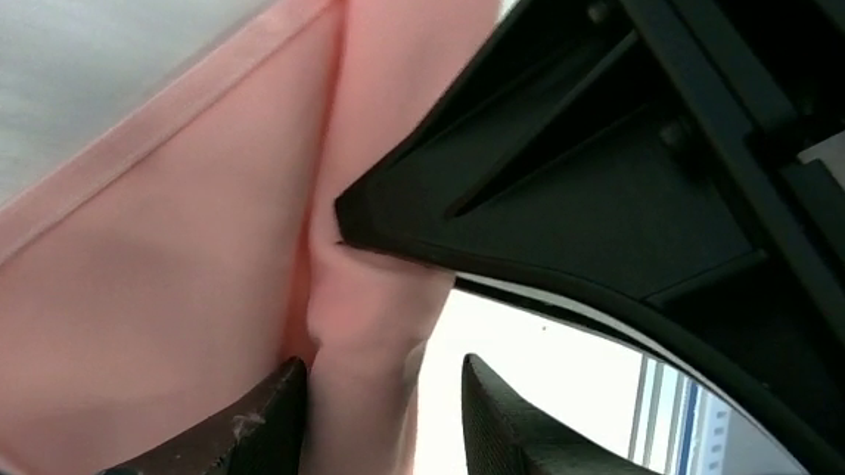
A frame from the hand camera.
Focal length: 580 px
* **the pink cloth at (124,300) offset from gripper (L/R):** left by 52 mm
